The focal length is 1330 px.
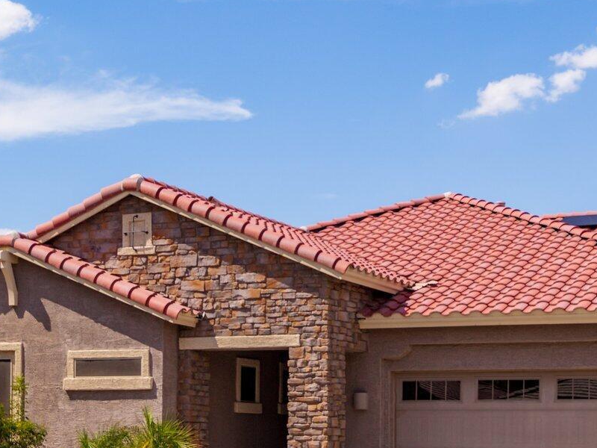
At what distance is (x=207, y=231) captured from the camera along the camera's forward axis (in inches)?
817

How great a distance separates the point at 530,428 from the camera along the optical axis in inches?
781

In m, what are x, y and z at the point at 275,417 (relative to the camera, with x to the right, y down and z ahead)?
(-0.41, 3.46, 23.69)

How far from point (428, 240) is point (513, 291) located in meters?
3.61

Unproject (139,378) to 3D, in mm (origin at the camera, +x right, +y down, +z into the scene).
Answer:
(-2397, 2319, 19892)

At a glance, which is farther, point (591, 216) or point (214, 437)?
point (591, 216)

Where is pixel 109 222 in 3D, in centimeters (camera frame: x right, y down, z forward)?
(-311, -3, 2172)

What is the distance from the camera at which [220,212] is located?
2045 cm

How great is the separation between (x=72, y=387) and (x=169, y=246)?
2698 mm

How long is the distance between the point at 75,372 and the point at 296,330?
140 inches

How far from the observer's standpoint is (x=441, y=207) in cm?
2512

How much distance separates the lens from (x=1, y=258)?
20.9 meters

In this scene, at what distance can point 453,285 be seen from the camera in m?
21.1

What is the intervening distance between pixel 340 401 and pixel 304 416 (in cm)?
75

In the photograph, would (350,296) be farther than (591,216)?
No

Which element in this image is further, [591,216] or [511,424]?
[591,216]

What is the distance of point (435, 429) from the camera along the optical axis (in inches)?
804

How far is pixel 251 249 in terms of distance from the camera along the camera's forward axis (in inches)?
797

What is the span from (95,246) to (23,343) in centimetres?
202

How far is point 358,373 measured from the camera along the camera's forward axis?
2064 cm

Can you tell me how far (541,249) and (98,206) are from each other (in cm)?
732
